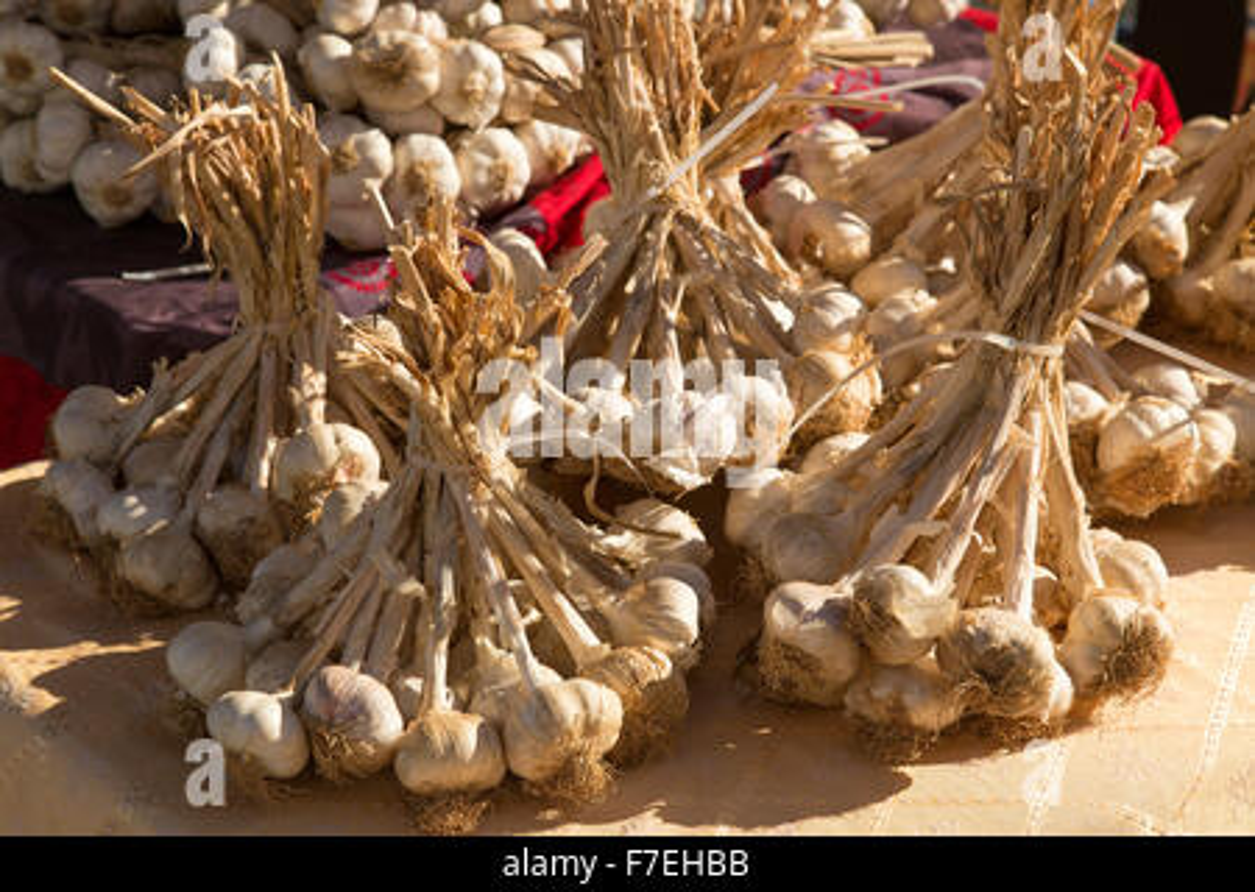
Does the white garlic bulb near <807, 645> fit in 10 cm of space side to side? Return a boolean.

true

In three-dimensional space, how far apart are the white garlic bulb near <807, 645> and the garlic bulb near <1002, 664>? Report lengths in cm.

8.8 cm

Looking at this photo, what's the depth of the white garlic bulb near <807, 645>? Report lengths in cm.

Roughly 107.1 cm.

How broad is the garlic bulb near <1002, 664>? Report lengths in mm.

My estimate is 59 mm.

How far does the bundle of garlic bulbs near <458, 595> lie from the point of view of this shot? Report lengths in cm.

Close to 109.5 cm.

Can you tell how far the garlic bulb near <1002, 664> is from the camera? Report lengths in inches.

Estimated at 41.4 in.

